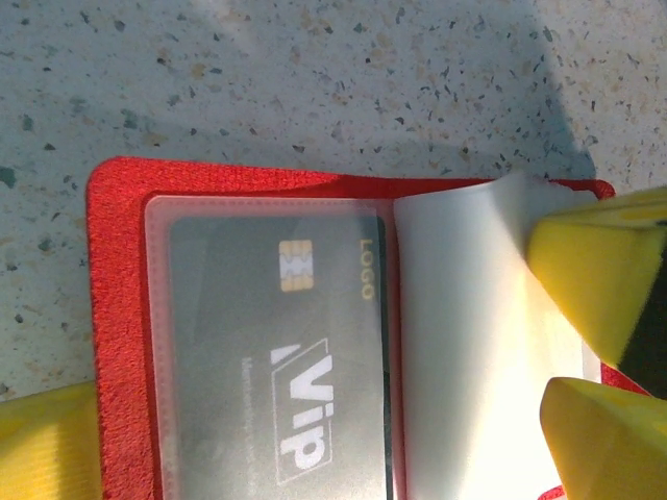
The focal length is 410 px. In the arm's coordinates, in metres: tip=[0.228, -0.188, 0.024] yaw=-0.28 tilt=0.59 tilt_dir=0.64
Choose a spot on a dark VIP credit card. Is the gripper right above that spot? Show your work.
Dark VIP credit card: pixel (276, 365)
Where the gripper would land: (338, 397)
Gap right in the picture ≈ -0.015 m
Gap up in the picture ≈ 0.009 m
Picture right, in the arm's axes = (cos(yaw), sin(yaw)) = (cos(-0.28), sin(-0.28)) = (0.961, -0.276)
Picture up, in the arm's axes = (-sin(yaw), cos(yaw)) = (0.276, 0.961)
Move = gap right · picture right + gap up · picture up = -0.015 · (0.961, -0.276) + 0.009 · (0.276, 0.961) = (-0.012, 0.013) m
Goal = tip + move = (0.228, -0.188) + (-0.012, 0.013) = (0.216, -0.175) m
Length of the move = √((-0.012)² + 0.013²) = 0.018 m
Lined up (within 0.02 m)? 0.018 < 0.02, so yes
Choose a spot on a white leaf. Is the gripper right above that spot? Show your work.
White leaf: pixel (470, 345)
Where the gripper would land: (338, 397)
Gap right in the picture ≈ 0.035 m
Gap up in the picture ≈ 0.010 m
Picture right, in the arm's axes = (cos(yaw), sin(yaw)) = (cos(-0.28), sin(-0.28)) = (0.961, -0.276)
Picture up, in the arm's axes = (-sin(yaw), cos(yaw)) = (0.276, 0.961)
Move = gap right · picture right + gap up · picture up = 0.035 · (0.961, -0.276) + 0.010 · (0.276, 0.961) = (0.036, 0.000) m
Goal = tip + move = (0.228, -0.188) + (0.036, 0.000) = (0.264, -0.188) m
Length of the move = √(0.036² + 0.000²) = 0.036 m
Lined up (within 0.02 m)? 0.036 ≥ 0.02, so no
